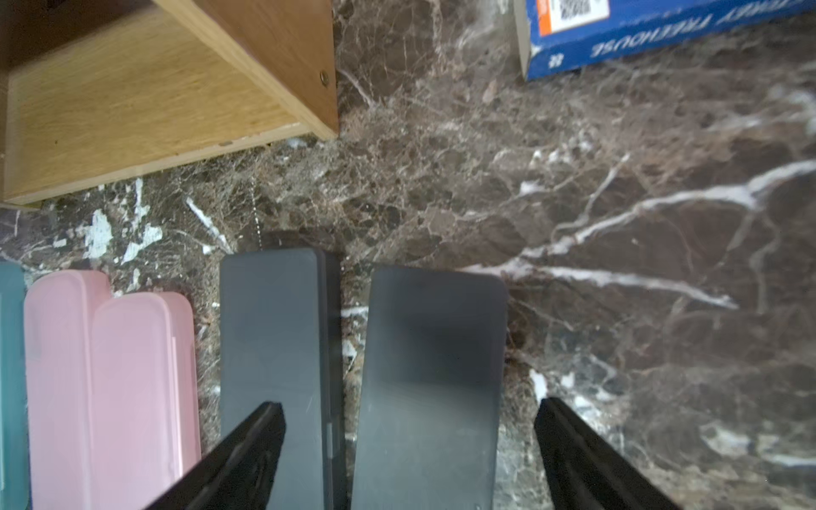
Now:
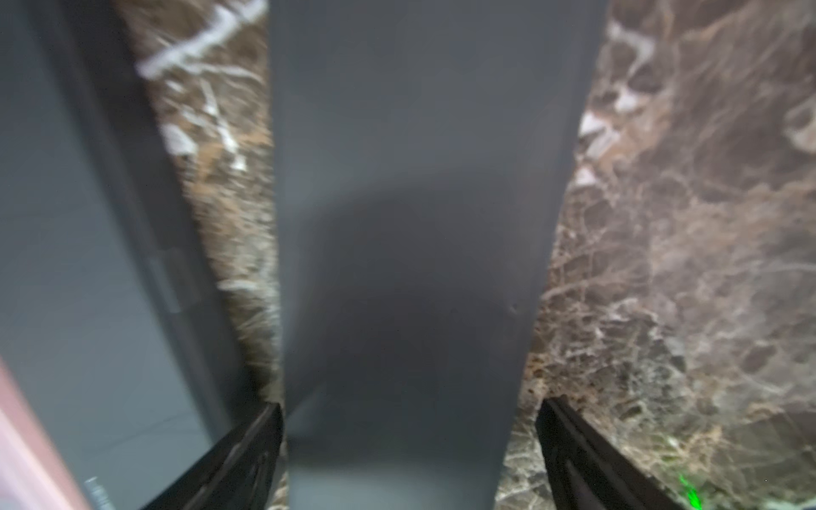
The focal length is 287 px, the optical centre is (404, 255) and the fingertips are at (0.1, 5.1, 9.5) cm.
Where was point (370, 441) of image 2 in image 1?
out of view
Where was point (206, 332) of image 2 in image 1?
[337, 470]
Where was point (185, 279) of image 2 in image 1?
[337, 435]
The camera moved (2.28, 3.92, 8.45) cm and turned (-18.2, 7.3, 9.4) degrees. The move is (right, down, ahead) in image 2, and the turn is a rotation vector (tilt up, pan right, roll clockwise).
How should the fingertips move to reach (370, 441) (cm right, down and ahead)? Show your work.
In image 1: out of view, so can't triangulate
Depth by eye ~ 11.2 cm
Right of the camera ~ -1.3 cm
Down from the camera ~ 6.8 cm
Offset = (right, down, depth) - fingertips = (-1.3, 6.8, 11.2) - (0.1, 5.1, 9.5) = (-1.4, 1.7, 1.7) cm
Between the fingers? no
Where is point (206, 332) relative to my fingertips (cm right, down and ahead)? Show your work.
In image 1: (337, 470)
Lens distortion: small
With the camera's turn undone = (337, 470) rotated by (18.2, -7.3, -9.4) degrees = (336, 365)
Disparity in x = 336 - 206 = 130 px
Pixels from centre = 336 - 404 = -68 px
Depth = (focal length * move right - pixels from centre * move ahead) / disparity = (287 * 2.28 - (-68) * 8.45) / 130 = (654.36 - (-574.6)) / 130 = 1228.96 / 130 = 9.5 cm
Right of the camera = (x - centre x) * depth / focal length = (206 - 404) * 9.5 / 287 = -6.6 cm
Down from the camera = (y - centre y) * depth / focal length = (332 - 255) * 9.5 / 287 = 2.5 cm
Offset = (right, down, depth) - fingertips = (-6.6, 2.5, 9.5) - (0.1, 5.1, 9.5) = (-6.7, -2.6, 0.0) cm
Between the fingers? no
